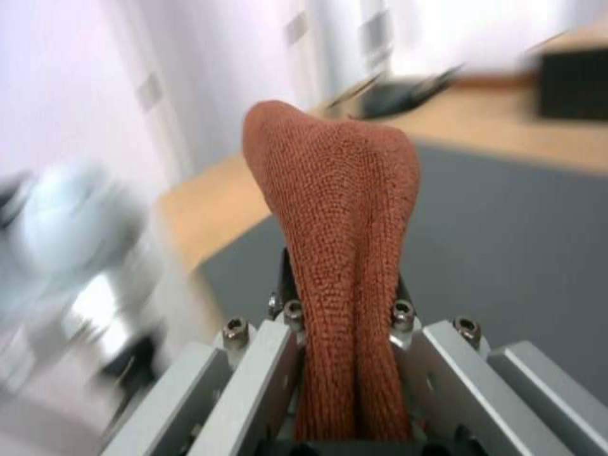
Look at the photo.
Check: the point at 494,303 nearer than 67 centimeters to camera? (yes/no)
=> Yes
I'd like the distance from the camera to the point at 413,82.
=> 75.0 centimeters
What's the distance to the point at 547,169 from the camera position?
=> 38.9 centimeters
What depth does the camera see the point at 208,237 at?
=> 55.0 centimeters
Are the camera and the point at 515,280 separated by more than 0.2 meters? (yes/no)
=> Yes
